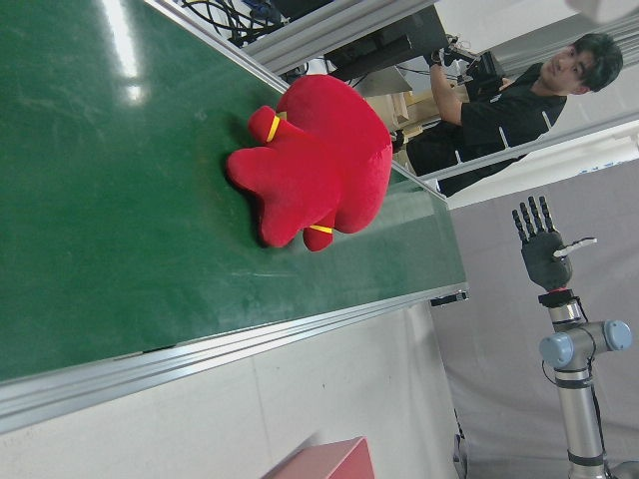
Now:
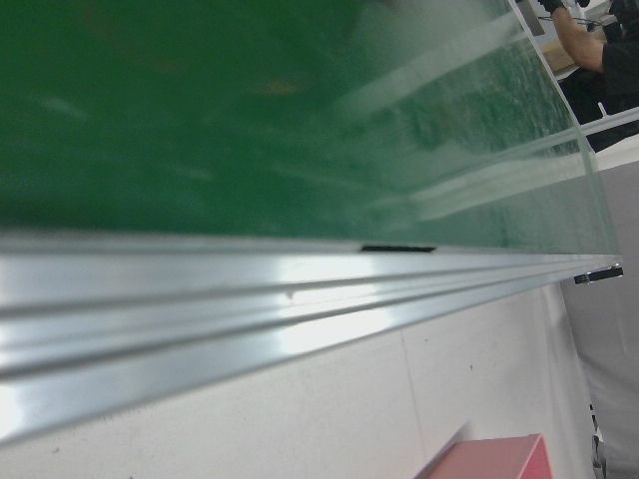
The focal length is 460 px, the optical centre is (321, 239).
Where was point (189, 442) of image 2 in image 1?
[59, 461]
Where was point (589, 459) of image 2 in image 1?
[449, 455]
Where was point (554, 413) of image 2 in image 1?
[412, 418]
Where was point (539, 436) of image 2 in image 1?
[361, 438]
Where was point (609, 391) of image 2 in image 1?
[468, 396]
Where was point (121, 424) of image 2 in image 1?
[5, 451]
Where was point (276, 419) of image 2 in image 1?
[133, 440]
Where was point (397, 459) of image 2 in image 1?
[244, 465]
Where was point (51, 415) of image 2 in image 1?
out of view
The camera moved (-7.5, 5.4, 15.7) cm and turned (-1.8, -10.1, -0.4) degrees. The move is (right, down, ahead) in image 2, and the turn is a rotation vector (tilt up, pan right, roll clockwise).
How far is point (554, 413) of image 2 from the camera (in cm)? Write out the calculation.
In image 1: (412, 418)
Lens distortion: small
Without the rotation = (412, 418) rotated by (1.8, 10.1, 0.4) degrees = (497, 411)
Parallax in x = 497 - 554 = -57 px
Pixels from centre = 497 - 321 = 176 px
Depth = (focal length · move right - pixels from centre · move ahead) / parallax = (460 · (-7.5) - 176 · 15.7) / (-57) = (-3450 - 2763.2) / (-57) = -6213.2 / (-57) = 109.0 cm
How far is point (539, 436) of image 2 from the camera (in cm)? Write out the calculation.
In image 1: (361, 438)
Lens distortion: small
Without the rotation = (361, 438) rotated by (1.8, 10.1, 0.4) degrees = (442, 427)
Parallax in x = 442 - 539 = -97 px
Pixels from centre = 442 - 321 = 121 px
Depth = (focal length · move right - pixels from centre · move ahead) / parallax = (460 · (-7.5) - 121 · 15.7) / (-97) = (-3450 - 1899.7) / (-97) = -5349.7 / (-97) = 55.2 cm
